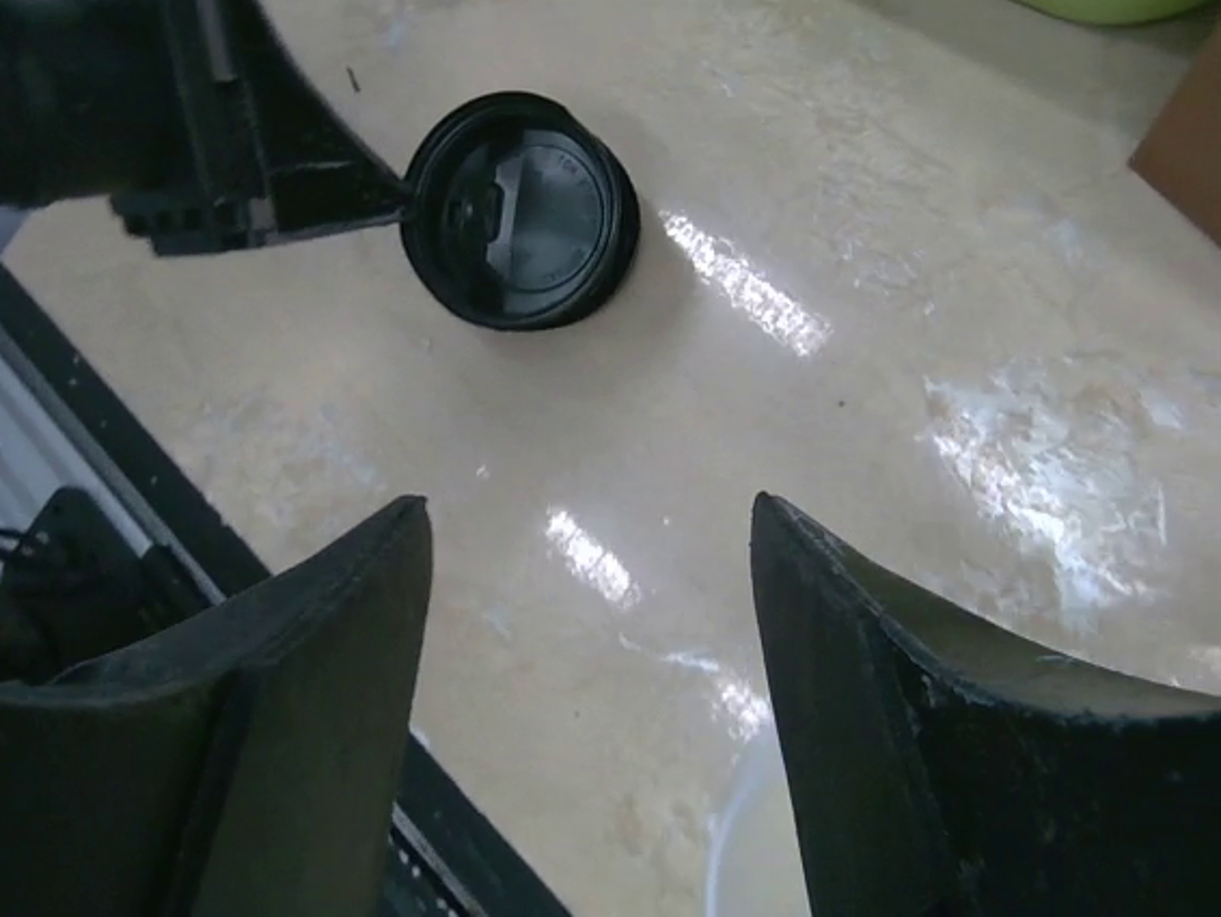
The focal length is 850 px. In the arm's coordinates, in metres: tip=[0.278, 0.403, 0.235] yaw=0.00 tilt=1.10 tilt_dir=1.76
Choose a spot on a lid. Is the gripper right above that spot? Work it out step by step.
Lid: at (520, 227)
Going straight down, the gripper lands at: (770, 549)
Gap right in the picture ≈ -0.093 m
Gap up in the picture ≈ 0.135 m
Picture right, in the arm's axes = (cos(yaw), sin(yaw)) = (cos(0.00), sin(0.00)) = (1.000, 0.000)
Picture up, in the arm's axes = (-sin(yaw), cos(yaw)) = (0.000, 1.000)
Move = gap right * picture right + gap up * picture up = -0.093 * (1.000, 0.000) + 0.135 * (0.000, 1.000) = (-0.093, 0.135) m
Target = tip + move = (0.278, 0.403) + (-0.093, 0.135) = (0.185, 0.538) m
Distance to move = sqrt((-0.093)^2 + 0.135^2) = 0.164 m
Lined up (within 0.02 m)? 0.164 >= 0.02, so no
